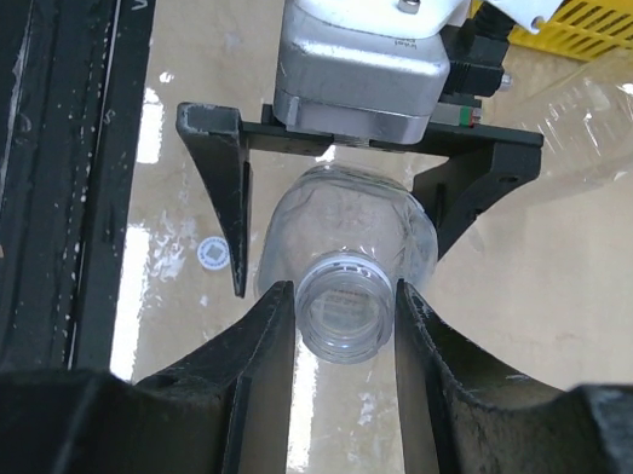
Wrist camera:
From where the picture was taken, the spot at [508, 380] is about 7.3 cm away.
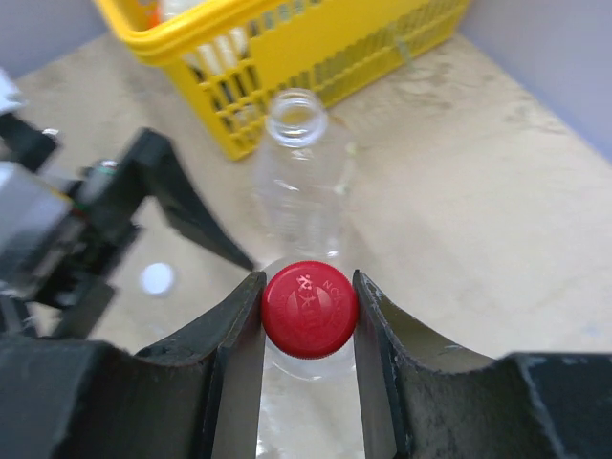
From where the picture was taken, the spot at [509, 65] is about 52.7 cm away.
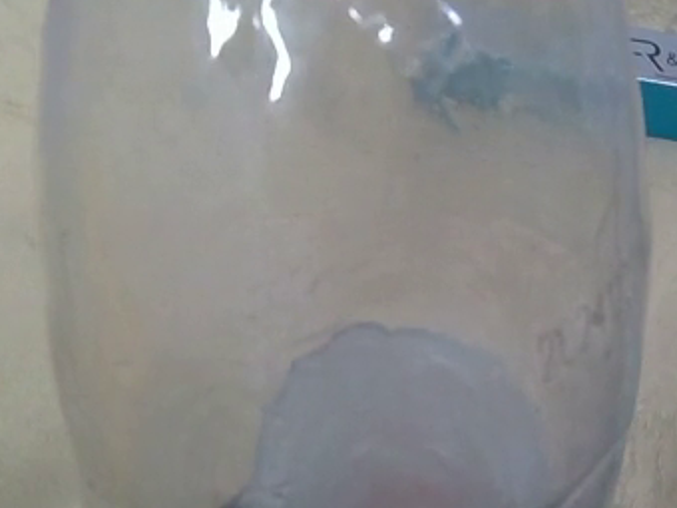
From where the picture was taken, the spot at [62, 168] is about 40.0 cm away.
